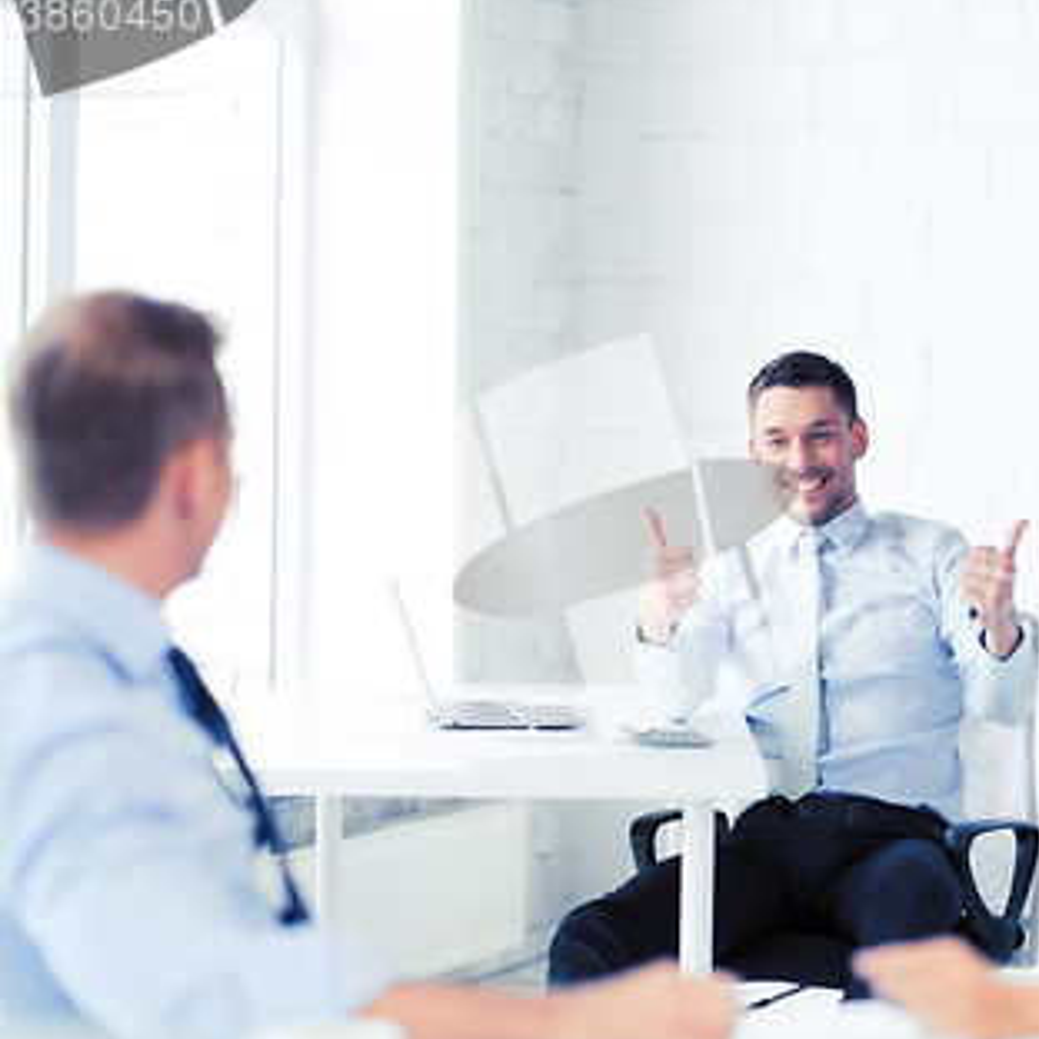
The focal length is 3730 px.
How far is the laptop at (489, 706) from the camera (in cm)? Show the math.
Edges: (382, 578), (586, 725)
Real size ~ 31.8 cm
Size in the image = sqrt((586 - 382)**2 + (725 - 578)**2) = 251 px
Depth = focal length * real size / size in the image = 3730 * 31.8 / 251 = 472.6 cm
